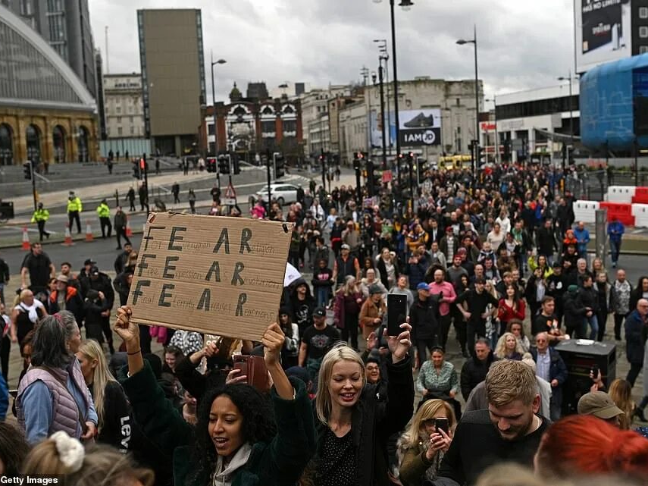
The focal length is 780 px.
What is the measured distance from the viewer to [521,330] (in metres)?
8.96

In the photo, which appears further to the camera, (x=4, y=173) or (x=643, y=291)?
(x=4, y=173)

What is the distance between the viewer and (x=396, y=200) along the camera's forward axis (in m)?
33.7

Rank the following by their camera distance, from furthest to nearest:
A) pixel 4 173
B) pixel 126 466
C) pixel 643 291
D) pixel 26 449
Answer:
pixel 4 173 → pixel 643 291 → pixel 26 449 → pixel 126 466

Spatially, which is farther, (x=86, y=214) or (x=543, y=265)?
(x=86, y=214)

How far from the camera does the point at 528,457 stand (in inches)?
143

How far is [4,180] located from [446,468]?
6865 centimetres

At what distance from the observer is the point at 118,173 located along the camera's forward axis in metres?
75.3

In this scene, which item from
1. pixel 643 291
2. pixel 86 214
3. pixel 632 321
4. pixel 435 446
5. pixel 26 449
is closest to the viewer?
pixel 26 449

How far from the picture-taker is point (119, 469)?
101 inches

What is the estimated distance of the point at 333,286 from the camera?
17.4 m

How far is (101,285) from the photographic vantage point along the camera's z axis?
13.2 metres

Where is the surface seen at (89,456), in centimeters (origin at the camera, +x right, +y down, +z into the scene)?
(-80, 72, 262)

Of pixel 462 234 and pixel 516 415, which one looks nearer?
pixel 516 415

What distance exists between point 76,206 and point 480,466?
31906 mm

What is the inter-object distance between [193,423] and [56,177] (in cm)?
6889

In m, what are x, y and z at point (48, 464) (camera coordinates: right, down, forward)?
(-0.91, 0.73, 2.56)

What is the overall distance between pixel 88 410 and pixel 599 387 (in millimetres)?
5502

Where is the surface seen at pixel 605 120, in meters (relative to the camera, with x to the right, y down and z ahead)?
(20.45, -8.88, 56.66)

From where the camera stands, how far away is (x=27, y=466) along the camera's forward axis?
8.63 ft

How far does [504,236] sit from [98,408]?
14154 millimetres

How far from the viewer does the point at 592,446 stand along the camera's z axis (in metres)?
2.13

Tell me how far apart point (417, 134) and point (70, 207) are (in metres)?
45.1
